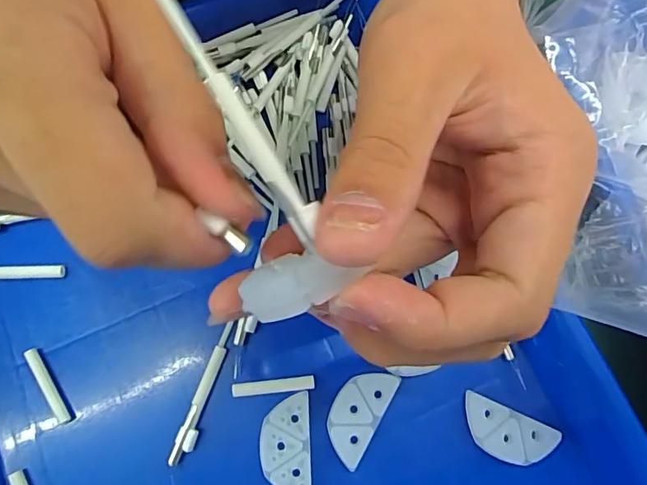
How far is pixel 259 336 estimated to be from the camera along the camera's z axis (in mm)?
219

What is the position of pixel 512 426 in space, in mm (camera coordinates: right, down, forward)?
(76, 74, 207)

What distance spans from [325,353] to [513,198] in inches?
4.63

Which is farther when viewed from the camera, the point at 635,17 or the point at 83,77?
the point at 635,17

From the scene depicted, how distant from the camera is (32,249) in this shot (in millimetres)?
231

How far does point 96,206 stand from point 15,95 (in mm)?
25

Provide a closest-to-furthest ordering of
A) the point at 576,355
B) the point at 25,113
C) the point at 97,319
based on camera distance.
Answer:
the point at 25,113
the point at 576,355
the point at 97,319

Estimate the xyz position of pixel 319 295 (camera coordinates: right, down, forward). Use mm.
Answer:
(-1, 12, 112)

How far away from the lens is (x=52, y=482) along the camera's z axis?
8.14 inches

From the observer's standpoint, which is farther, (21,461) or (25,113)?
(21,461)

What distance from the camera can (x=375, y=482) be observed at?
0.681 ft

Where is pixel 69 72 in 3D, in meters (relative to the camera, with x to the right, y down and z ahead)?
(-0.052, -0.035, 0.105)

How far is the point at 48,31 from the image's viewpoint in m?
0.10

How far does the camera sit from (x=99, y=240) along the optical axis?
10.6 cm

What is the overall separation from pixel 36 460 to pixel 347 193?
184 millimetres

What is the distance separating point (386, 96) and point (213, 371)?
0.14 meters

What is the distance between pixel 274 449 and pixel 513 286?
130 millimetres

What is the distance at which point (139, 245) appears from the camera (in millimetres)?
109

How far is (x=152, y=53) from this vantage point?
0.13 meters

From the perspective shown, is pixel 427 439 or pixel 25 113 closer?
pixel 25 113

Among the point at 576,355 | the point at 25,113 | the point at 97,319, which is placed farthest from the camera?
the point at 97,319

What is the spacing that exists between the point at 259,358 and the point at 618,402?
142 mm

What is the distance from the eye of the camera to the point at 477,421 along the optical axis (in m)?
0.21
